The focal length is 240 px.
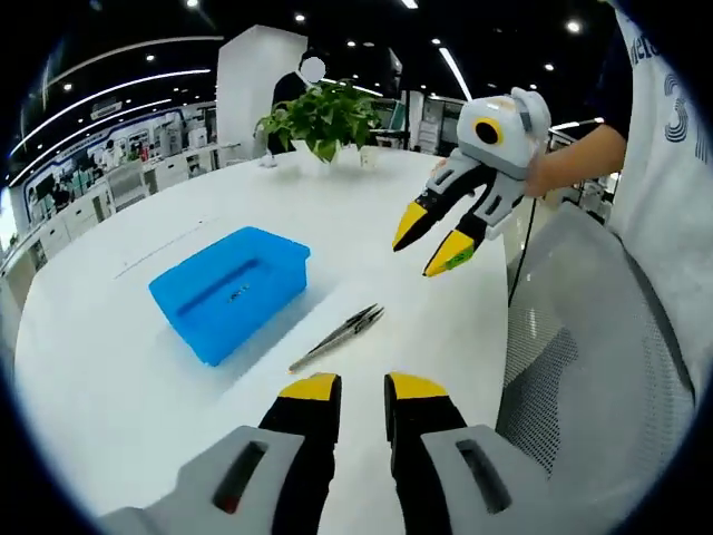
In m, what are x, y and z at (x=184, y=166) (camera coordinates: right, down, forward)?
(-1.887, -1.096, 1.805)

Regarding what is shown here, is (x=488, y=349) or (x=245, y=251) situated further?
(x=245, y=251)

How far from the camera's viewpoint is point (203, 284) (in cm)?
25.2

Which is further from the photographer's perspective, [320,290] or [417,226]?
[320,290]

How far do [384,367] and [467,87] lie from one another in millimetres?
6321

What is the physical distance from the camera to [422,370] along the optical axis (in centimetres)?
20.1

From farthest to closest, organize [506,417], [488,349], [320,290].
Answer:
1. [320,290]
2. [488,349]
3. [506,417]

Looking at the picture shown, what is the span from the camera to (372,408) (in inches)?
6.61

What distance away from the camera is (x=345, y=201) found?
0.556m

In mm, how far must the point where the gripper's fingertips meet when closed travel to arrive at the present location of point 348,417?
75

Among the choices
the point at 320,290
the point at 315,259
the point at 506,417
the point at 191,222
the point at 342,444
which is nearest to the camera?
the point at 342,444

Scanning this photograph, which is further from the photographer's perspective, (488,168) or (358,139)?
(358,139)

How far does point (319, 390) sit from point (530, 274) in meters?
0.376

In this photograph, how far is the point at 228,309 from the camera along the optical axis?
0.582ft

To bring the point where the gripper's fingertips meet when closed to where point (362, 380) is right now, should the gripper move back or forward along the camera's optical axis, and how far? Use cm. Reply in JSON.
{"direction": "forward", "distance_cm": 7.4}

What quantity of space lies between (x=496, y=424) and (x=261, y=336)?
0.818 ft

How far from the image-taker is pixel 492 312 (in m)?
0.268

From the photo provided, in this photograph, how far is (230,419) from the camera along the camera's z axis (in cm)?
14.0

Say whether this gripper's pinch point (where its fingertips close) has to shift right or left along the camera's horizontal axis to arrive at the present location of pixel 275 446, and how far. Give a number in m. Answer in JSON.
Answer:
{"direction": "left", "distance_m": 0.028}

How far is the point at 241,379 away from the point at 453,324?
0.229m

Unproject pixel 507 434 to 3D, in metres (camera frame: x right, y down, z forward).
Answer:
(0.135, 0.152, 0.146)

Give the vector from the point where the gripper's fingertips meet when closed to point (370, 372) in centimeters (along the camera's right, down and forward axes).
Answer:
(0.5, 3.4, 8.1)

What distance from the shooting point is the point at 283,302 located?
0.250 m

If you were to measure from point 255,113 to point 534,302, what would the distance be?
3.344 metres

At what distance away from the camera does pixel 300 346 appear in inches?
8.44

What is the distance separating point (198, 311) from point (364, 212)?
0.382 metres

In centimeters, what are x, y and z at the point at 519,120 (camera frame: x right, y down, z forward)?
(13.0, -12.2, 13.1)
